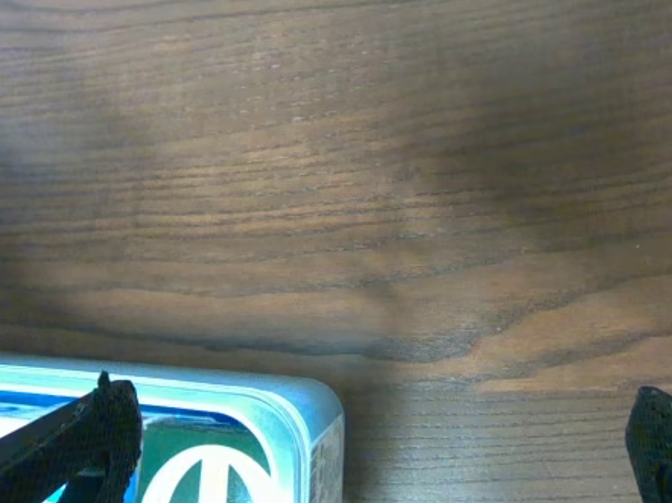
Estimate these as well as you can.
**Estimate the distance between the fingertips and the container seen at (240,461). [millimetres] Leave out the unit.**
102

